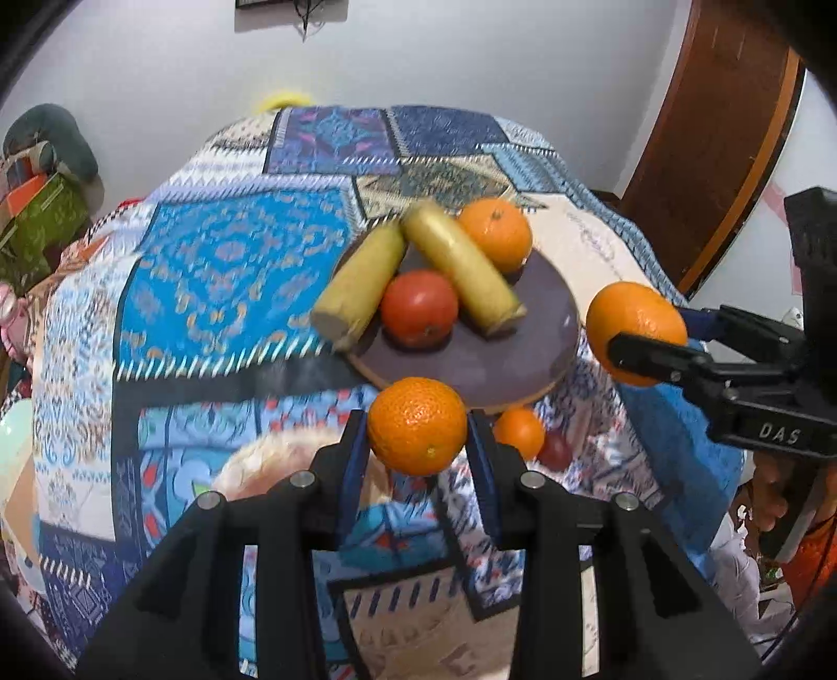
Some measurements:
Tell me how far into the scene the dark red fruit sits, measured from the camera. Use a full sentence.
=> The dark red fruit appears at a camera distance of 17 centimeters.
2.7 centimeters of clearance, enough for the tomato?
=> No
which is nearer, the tomato or the orange
Use a full sentence.
=> Of the tomato and the orange, the lower depth value goes to the tomato.
The mandarin and the quilted desk cloth: which is further from the camera? Use a full sentence.
=> In terms of distance to the camera, between the mandarin and the quilted desk cloth the larger belongs to the quilted desk cloth.
